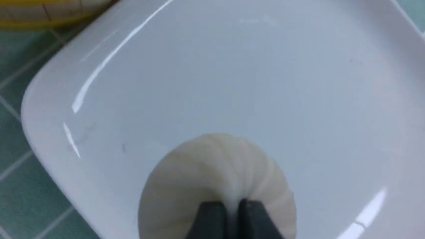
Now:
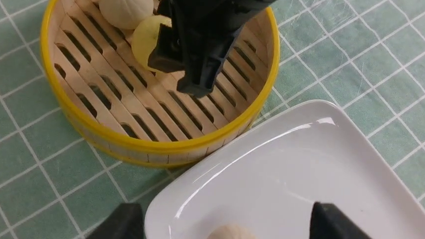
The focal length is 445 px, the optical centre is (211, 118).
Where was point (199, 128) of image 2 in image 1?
out of view
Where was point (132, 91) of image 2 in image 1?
out of view
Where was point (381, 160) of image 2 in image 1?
out of view
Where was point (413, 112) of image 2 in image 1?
out of view
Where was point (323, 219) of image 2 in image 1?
on the gripper
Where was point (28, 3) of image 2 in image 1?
out of view
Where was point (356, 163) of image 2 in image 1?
out of view
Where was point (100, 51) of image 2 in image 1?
out of view
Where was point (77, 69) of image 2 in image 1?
out of view
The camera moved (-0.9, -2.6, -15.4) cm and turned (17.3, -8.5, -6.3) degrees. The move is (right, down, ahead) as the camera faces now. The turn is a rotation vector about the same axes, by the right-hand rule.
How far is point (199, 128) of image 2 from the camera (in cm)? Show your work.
Match in image 1: out of view, so can't triangulate
Depth by eye ~ 43.6 cm
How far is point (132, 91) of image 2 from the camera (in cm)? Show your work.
Match in image 1: out of view, so can't triangulate
Depth by eye ~ 44.1 cm
